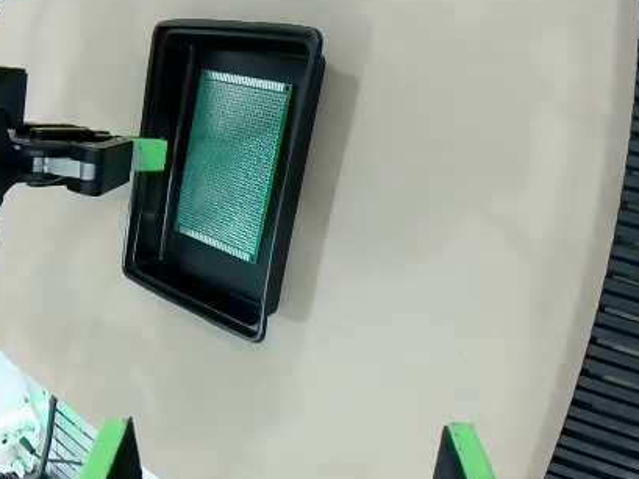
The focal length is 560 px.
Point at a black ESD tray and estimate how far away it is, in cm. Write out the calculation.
Location: (228, 290)
Opposite edges: (197, 315), (243, 22)
Apparent size = √((243 − 197)² + (315 − 22)²) = 297 px
Physical size ≈ 19.1 cm
Distance from the camera = focal length × physical size / apparent size = 560 × 19.1 / 297 = 36.0 cm
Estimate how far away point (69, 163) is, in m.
0.29
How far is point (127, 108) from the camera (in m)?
0.43
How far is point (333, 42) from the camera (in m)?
0.31
